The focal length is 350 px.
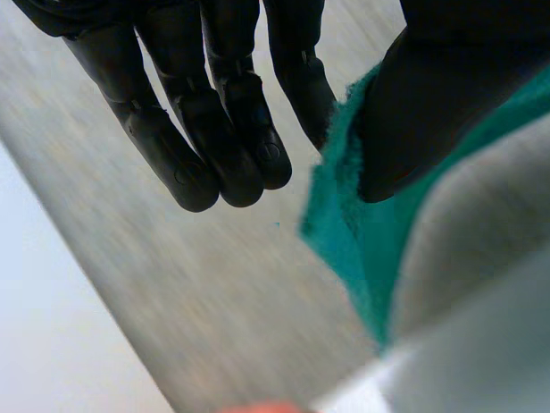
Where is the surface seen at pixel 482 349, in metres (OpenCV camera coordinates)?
(0.242, 0.167, 0.400)

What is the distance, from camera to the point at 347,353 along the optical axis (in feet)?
1.71

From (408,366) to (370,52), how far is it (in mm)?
456

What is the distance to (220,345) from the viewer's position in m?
0.52

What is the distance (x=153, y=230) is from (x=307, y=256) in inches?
9.25

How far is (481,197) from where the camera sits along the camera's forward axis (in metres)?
0.53

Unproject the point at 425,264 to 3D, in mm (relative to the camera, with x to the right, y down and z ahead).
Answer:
(229, 88, 528)

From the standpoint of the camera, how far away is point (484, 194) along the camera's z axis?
535mm

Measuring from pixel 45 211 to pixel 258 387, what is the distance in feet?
1.35

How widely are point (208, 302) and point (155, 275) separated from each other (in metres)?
0.09

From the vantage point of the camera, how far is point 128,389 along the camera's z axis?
49.5 cm

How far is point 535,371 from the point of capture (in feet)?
1.08

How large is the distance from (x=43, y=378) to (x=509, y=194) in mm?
748

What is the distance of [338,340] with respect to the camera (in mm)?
522

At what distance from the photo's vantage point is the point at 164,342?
51.9 centimetres

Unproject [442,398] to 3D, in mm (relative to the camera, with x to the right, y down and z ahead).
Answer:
(178, 205, 365)

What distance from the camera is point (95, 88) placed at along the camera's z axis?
536 mm

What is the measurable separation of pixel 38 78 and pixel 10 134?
9.6 centimetres
